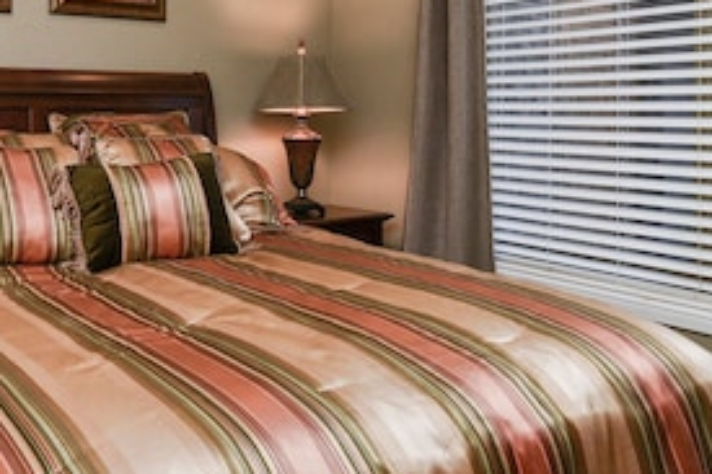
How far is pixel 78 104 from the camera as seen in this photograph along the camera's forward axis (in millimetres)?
3167

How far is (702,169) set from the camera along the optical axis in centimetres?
293

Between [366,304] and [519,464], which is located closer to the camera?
[519,464]

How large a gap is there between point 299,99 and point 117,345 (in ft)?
7.75

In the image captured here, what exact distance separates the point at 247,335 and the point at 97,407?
1.51 feet

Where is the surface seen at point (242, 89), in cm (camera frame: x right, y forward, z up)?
(-56, 385, 71)

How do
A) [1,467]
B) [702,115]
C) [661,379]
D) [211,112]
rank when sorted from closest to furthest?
1. [1,467]
2. [661,379]
3. [702,115]
4. [211,112]

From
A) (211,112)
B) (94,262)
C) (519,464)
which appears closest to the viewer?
(519,464)

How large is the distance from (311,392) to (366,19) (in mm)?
3001

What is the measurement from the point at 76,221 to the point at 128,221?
16cm

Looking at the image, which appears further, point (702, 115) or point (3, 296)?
point (702, 115)

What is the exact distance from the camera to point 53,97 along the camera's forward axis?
10.1 ft

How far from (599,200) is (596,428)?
185 cm

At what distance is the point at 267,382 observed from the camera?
52.6 inches

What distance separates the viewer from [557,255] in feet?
11.2

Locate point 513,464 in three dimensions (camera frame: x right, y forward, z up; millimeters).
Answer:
(239, 1381, -363)

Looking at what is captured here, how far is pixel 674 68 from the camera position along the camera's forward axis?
9.79 feet

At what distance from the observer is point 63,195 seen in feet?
7.49

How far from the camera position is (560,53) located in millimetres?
3330

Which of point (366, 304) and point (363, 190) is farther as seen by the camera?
point (363, 190)

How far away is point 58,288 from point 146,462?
1045 millimetres

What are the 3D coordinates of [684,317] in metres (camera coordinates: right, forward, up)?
(1.07, 3.00, -0.26)

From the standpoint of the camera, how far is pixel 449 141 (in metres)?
3.52
